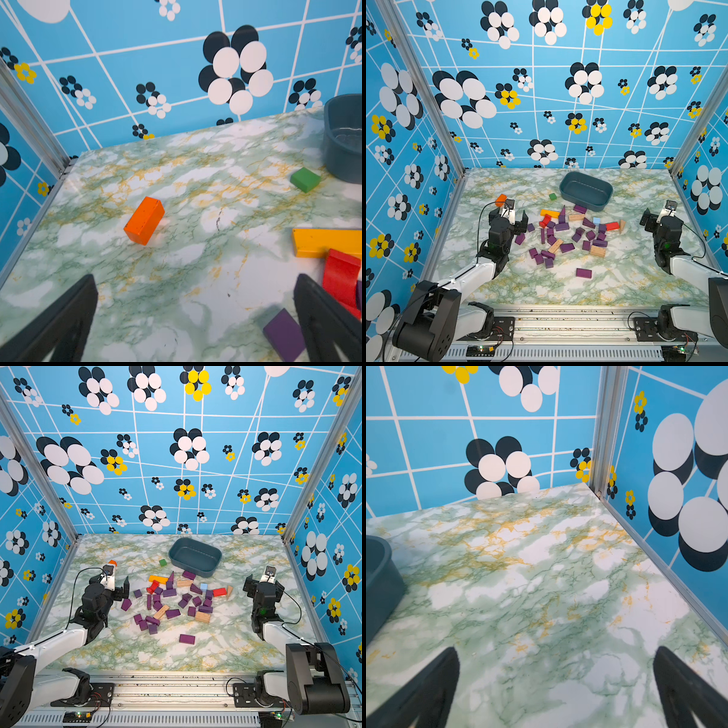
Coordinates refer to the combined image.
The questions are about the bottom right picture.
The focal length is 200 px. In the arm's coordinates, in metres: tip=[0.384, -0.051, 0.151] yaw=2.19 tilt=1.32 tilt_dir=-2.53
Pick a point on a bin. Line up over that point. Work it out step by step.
Bin: pixel (375, 591)
Going straight down, the gripper lands at: (550, 723)
Gap right in the picture ~ -0.192 m
Gap up in the picture ~ 0.094 m
Picture right, in the arm's axes = (cos(yaw), sin(yaw)) = (cos(2.19), sin(2.19)) = (-0.580, 0.814)
Picture up, in the arm's axes = (-sin(yaw), cos(yaw)) = (-0.814, -0.580)
Move = gap right * picture right + gap up * picture up = -0.192 * (-0.580, 0.814) + 0.094 * (-0.814, -0.580) = (0.035, -0.211) m
Goal = tip + move = (0.384, -0.051) + (0.035, -0.211) = (0.419, -0.262) m
Length of the move = sqrt(0.035**2 + (-0.211)**2) = 0.214 m
Lined up before the move (within 0.02 m)? 0.214 >= 0.02, so no
